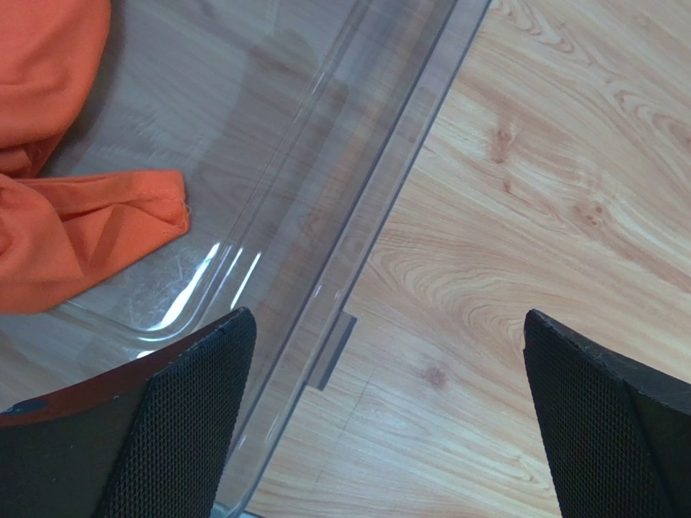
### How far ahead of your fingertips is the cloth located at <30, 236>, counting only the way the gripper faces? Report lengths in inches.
2.1

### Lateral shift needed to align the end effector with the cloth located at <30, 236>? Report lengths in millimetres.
155 left

